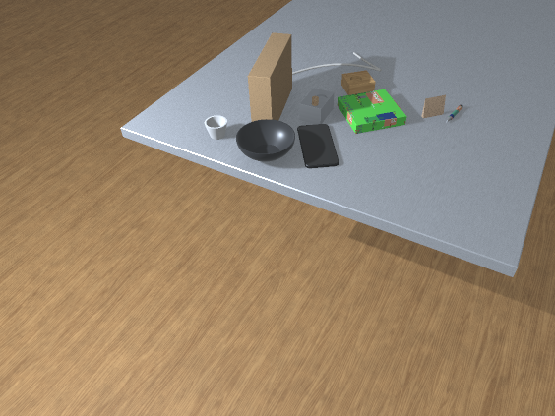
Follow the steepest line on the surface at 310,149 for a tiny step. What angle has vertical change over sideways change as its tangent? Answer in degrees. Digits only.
0
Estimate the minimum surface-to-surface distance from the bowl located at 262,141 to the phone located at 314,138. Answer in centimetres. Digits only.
3.0
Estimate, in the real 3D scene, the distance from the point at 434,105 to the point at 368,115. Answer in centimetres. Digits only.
16.8
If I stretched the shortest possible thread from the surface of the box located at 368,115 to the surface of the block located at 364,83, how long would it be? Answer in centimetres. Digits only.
3.0
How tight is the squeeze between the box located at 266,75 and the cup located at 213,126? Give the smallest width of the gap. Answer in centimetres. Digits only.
5.7
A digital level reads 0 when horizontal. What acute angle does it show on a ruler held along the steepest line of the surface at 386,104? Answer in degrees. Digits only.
0
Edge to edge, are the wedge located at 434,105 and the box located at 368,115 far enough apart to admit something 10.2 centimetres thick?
no
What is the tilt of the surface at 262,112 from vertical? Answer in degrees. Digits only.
0
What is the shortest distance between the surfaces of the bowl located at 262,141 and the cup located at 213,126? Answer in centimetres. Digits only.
5.0
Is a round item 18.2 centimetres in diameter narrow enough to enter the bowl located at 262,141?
no
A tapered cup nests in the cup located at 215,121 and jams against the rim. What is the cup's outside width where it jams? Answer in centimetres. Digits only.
4.7
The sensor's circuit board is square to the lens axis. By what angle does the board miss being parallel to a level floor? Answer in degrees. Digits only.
46
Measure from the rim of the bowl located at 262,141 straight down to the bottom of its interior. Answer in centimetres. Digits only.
4.6
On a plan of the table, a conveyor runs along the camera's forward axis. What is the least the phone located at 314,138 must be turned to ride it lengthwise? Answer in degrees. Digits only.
4
